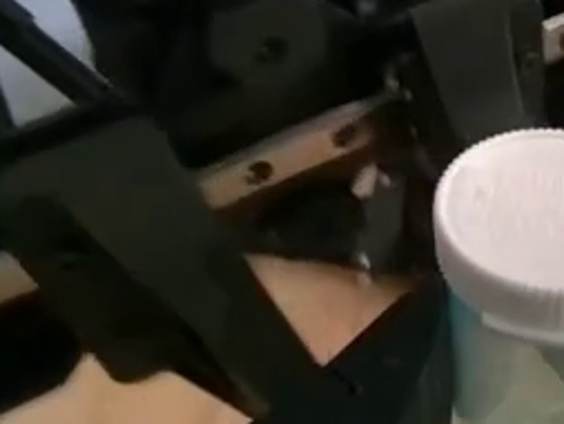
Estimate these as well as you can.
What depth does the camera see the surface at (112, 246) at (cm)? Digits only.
12.3
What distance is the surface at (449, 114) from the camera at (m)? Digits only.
0.146
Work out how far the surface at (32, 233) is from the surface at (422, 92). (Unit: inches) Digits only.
3.0
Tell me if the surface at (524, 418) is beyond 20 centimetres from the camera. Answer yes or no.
No.
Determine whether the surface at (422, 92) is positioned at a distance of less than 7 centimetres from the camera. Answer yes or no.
No.
